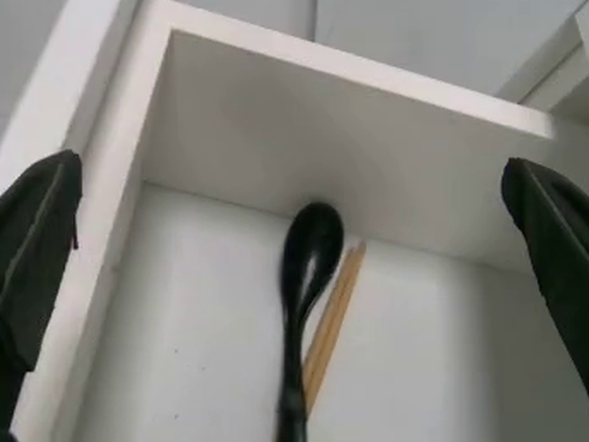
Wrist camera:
The spot at pixel (487, 201) vs the open white drawer @ (276, 101): how much deeper into the scene is the first? Measure in cm. Just the number. 6.0
Report the depth value at the spot at pixel (434, 129). Measure in cm. Just the number. 29.0
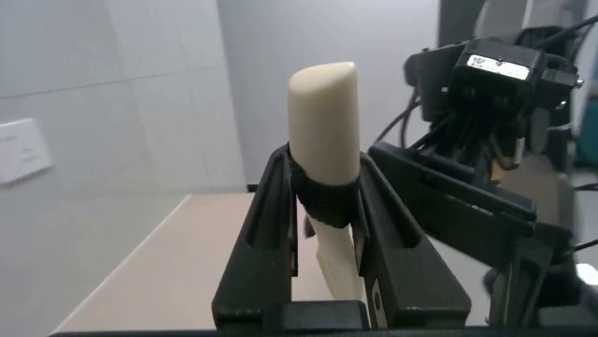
The spot at pixel (80, 173) vs the spot at pixel (36, 234): how much deeper into the scene is the first? Measure in cm. Just the number. 8.5
Report the depth value at the spot at pixel (30, 200). Measure in cm. Just the number. 51.8
